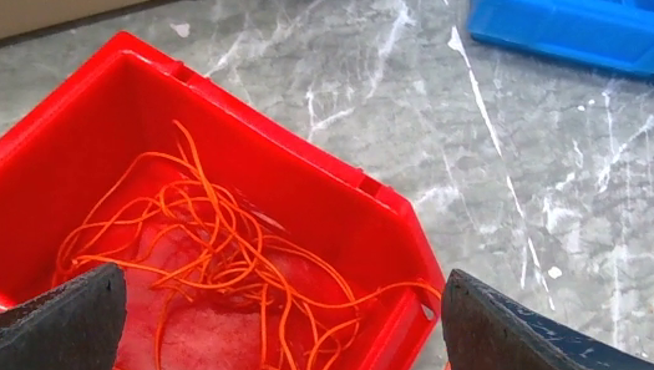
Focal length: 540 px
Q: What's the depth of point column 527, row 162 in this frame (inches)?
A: About 13.0 in
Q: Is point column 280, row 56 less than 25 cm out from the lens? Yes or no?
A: No
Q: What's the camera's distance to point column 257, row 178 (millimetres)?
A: About 239 mm
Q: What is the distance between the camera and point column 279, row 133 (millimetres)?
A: About 215 mm
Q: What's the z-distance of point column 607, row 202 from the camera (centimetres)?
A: About 32.6 cm
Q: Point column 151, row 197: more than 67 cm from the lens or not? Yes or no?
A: No
